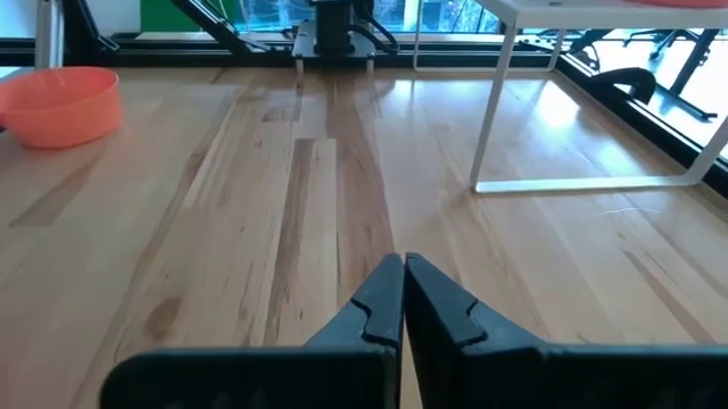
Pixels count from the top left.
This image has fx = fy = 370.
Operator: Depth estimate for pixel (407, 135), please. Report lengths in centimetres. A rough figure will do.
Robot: 42 cm
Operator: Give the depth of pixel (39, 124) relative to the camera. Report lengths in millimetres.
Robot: 353 mm
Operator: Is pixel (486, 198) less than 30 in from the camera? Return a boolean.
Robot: True
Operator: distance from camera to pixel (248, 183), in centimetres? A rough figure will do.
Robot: 34 cm
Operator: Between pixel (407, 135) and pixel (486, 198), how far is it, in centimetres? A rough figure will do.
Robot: 13 cm
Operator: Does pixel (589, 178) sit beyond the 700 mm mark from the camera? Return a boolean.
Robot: False
